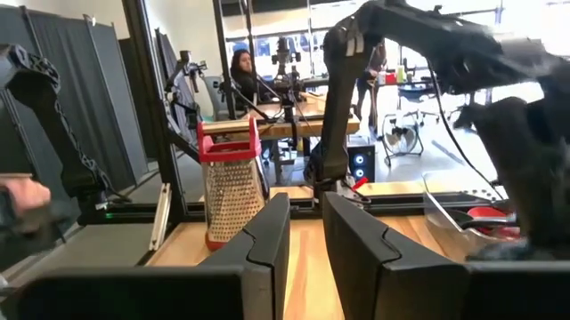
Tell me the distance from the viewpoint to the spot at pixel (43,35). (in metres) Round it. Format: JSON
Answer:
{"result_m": 2.25}
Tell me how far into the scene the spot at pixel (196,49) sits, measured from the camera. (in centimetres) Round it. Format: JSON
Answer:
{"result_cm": 370}
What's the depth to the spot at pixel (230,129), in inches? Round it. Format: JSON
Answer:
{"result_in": 22}
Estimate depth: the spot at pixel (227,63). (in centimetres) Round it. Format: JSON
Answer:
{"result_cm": 187}
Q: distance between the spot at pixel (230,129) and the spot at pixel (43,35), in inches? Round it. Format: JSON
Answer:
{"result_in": 104}
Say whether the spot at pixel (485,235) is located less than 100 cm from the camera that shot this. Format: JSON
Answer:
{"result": true}
